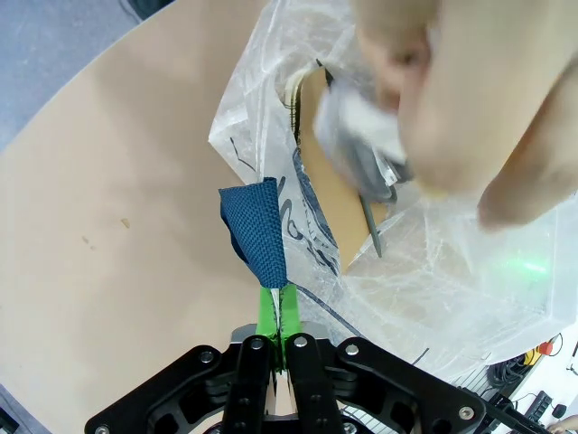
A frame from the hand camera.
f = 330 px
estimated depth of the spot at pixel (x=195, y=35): 34.1 centimetres
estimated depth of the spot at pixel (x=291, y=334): 11.6 centimetres
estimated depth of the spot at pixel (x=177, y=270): 37.6 centimetres
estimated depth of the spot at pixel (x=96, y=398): 36.5 centimetres
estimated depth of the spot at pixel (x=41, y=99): 91.3 centimetres
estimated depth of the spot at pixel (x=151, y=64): 33.4 centimetres
